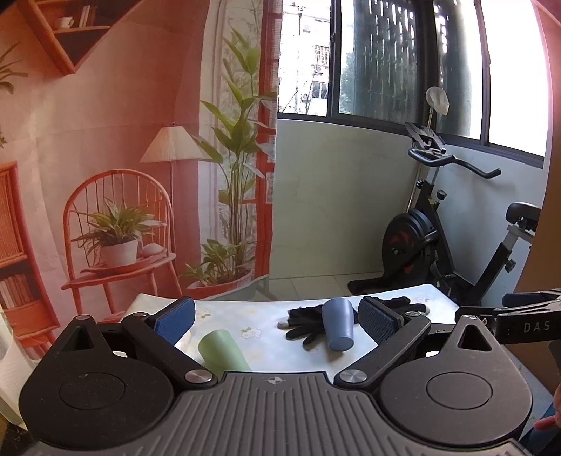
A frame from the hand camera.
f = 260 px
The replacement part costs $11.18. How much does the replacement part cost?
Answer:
$11.18
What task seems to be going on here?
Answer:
The gripper seems to be reaching over the table to handle the small objects on it.
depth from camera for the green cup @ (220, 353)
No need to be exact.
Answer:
Estimated at 40cm.
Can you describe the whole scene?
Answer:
Two dark gripper fingers reach over a white table holding a green object, a blue-grey object and some black items that look like gloves. Behind the table is a pinkish-orange backdrop picturing a chair, a lamp and potted plants. An exercise bike stands by the windows on the right, and part of another robotic device or a person's equipment shows at the right edge.
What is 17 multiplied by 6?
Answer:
17 multiplied by 6 is 102.
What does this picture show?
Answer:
It shows a white table with a few objects on it, seen past a dark gripper, in a room with an exercise bike and a backdrop printed with plants and furniture.
